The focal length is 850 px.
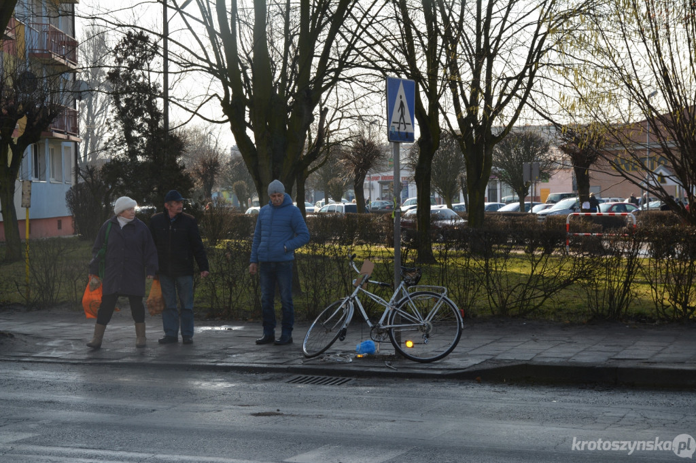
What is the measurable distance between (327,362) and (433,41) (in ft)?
41.1

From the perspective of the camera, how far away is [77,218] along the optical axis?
114ft

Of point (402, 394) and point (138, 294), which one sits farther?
point (138, 294)

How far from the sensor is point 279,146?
15.3 metres

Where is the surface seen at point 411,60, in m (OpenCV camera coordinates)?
(1.42, -3.82, 19.06)

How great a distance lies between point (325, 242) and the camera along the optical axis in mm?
12148

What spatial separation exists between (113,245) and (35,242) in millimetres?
5390

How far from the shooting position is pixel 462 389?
25.9 ft

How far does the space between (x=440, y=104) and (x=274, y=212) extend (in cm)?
1331

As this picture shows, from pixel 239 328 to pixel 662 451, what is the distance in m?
7.61

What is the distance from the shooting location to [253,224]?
33844 millimetres

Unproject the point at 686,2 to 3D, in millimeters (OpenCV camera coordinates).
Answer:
(4951, -3359, 12484)

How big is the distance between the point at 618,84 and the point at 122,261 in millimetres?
7730

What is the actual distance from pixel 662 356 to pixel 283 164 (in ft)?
28.1

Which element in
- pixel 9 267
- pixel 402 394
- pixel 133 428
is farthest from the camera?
pixel 9 267

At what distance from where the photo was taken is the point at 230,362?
9336 mm

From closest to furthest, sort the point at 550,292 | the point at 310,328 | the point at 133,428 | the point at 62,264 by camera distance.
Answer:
the point at 133,428 → the point at 310,328 → the point at 550,292 → the point at 62,264

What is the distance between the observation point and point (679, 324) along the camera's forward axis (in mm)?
10969

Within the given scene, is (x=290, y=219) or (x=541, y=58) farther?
(x=541, y=58)

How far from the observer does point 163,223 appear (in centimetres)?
1086

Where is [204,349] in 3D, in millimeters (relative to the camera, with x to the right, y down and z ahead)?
(-1744, 1431, 10344)

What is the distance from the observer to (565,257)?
11398 millimetres

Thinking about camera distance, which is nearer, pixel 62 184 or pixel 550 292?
pixel 550 292
